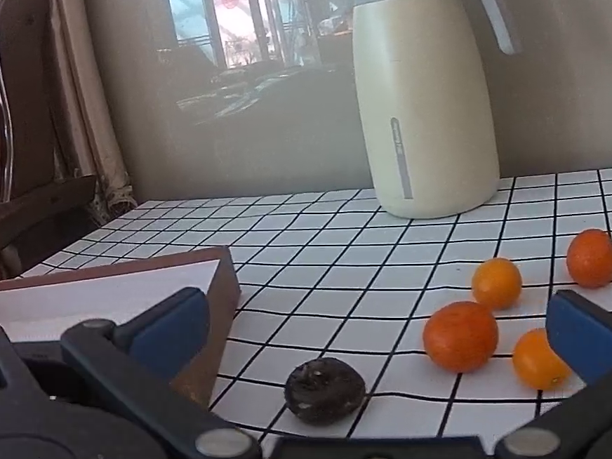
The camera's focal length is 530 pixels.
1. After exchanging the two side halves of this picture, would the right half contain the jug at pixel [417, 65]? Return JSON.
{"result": "no"}
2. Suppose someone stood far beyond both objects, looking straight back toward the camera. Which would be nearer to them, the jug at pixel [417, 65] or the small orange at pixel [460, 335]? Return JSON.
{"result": "the jug"}
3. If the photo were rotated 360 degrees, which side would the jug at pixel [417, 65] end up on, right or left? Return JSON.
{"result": "right"}
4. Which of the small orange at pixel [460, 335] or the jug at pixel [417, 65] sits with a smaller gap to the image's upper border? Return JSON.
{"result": "the jug"}
